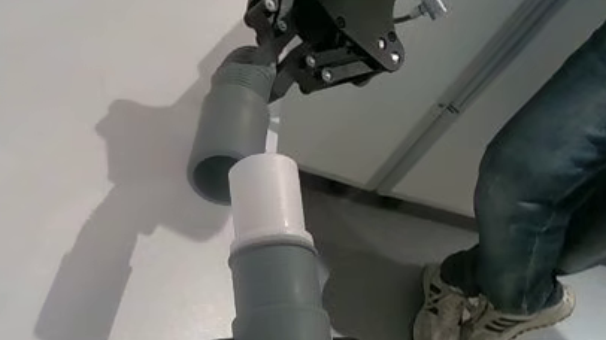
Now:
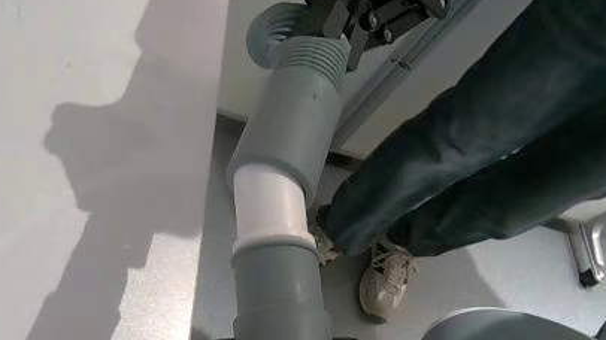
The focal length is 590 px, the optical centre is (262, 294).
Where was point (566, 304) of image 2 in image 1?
out of view
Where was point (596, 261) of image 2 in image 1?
out of view
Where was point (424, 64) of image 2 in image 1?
[472, 108]
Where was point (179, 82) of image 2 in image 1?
hidden
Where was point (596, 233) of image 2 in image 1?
out of view
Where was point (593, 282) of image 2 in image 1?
out of view
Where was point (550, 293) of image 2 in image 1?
out of view
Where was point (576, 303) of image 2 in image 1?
out of view
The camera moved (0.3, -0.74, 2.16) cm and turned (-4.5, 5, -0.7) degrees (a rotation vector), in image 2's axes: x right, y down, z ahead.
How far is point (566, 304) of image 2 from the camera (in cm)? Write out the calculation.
In image 1: out of view, so can't triangulate
Depth ≈ 191.7 cm
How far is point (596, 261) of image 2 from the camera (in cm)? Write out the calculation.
In image 1: out of view, so can't triangulate
Depth ≈ 200.1 cm
